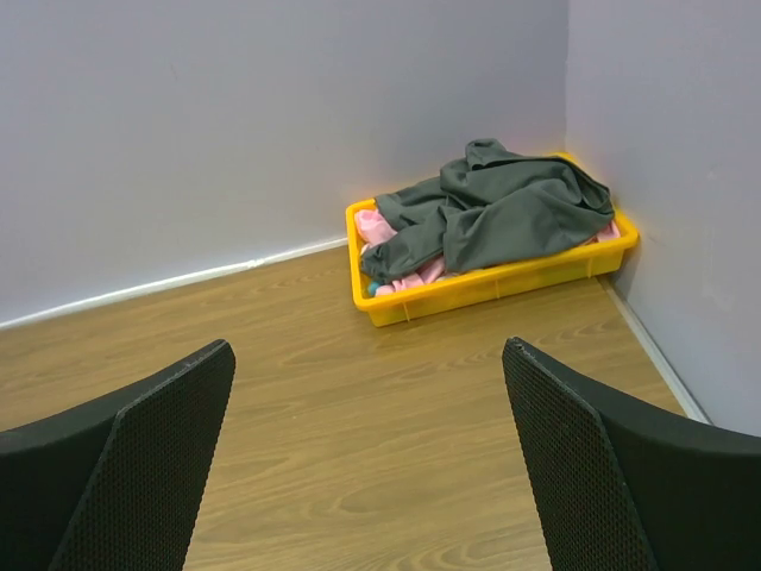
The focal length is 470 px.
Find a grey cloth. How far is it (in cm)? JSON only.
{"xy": [497, 207], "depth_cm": 58.5}
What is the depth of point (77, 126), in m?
0.665
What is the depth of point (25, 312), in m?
0.883
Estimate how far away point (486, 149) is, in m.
0.646
